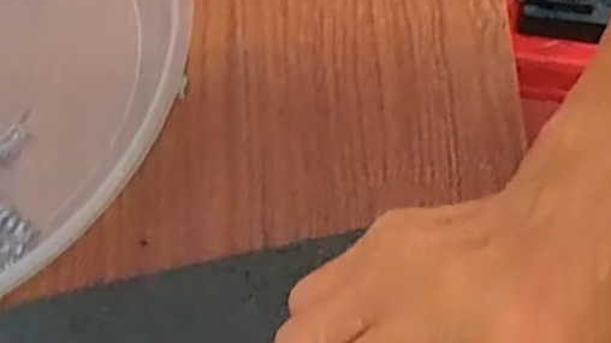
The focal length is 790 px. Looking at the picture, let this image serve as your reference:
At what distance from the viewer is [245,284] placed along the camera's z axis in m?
0.287

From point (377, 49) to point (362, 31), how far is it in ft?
0.033

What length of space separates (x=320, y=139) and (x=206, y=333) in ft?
0.283

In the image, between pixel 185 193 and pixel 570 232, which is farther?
pixel 185 193

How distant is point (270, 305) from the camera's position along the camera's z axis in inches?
11.19

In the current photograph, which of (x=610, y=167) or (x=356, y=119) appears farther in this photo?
(x=356, y=119)

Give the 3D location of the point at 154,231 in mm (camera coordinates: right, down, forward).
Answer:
(-56, 23, 306)

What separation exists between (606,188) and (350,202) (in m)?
0.110

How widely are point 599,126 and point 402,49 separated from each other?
11.0 cm

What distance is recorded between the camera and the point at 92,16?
33.5cm

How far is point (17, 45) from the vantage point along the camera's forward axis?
336mm

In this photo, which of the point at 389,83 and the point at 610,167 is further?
the point at 389,83

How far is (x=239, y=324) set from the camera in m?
0.283

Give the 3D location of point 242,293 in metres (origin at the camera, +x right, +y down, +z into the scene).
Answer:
(-0.022, 0.043, 0.286)

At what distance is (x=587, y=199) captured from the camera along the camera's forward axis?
0.216 meters

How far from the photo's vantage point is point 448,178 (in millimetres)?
304

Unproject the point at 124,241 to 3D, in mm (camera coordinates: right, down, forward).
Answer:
(-67, 26, 305)

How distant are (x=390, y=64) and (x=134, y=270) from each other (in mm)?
127

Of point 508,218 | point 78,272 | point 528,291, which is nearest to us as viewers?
point 528,291

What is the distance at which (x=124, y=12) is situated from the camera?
1.091 ft

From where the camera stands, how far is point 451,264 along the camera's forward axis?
7.70 inches

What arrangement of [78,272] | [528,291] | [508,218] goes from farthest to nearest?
[78,272]
[508,218]
[528,291]

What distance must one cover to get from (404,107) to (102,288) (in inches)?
5.20
